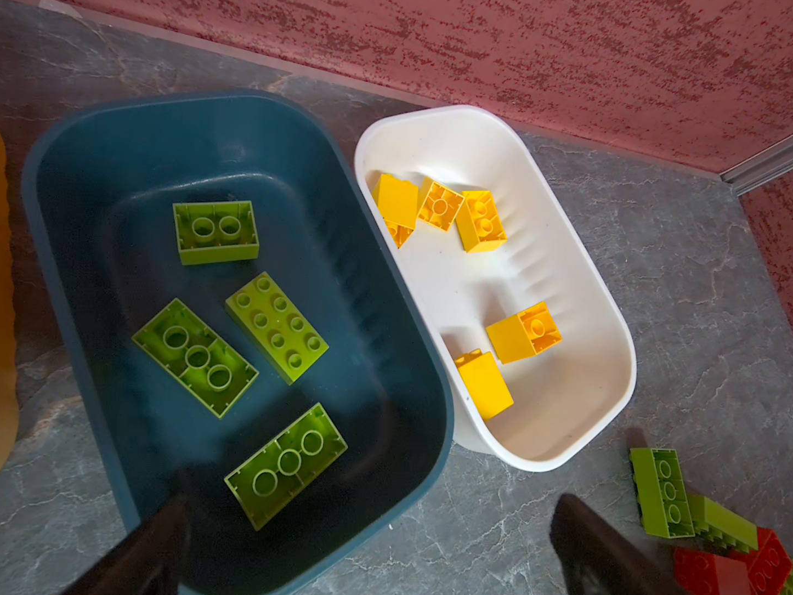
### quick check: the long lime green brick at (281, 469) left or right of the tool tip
It's left for the long lime green brick at (281, 469).

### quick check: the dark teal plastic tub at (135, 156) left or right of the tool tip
It's left for the dark teal plastic tub at (135, 156).

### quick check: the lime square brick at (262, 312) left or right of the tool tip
It's left for the lime square brick at (262, 312).

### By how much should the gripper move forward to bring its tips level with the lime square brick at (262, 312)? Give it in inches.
About 5.8 in.

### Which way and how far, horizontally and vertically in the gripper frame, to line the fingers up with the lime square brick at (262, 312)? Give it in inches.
The alignment correction needed for the lime square brick at (262, 312) in the gripper's frame is 2.6 in left and 0.8 in down.

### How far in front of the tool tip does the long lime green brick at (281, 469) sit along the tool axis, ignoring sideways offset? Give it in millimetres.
About 88 mm, forward only.

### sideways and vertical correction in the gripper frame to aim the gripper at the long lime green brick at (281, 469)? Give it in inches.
To center the long lime green brick at (281, 469) on the tool axis, the gripper moves 1.9 in left and 3.3 in down.

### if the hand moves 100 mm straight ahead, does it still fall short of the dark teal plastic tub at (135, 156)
yes

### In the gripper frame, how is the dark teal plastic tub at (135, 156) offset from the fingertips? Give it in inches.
Measured from the fingertips in gripper coordinates, the dark teal plastic tub at (135, 156) lies 5.5 in left, 2.5 in up and 7.0 in forward.

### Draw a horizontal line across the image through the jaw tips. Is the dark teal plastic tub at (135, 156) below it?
No.

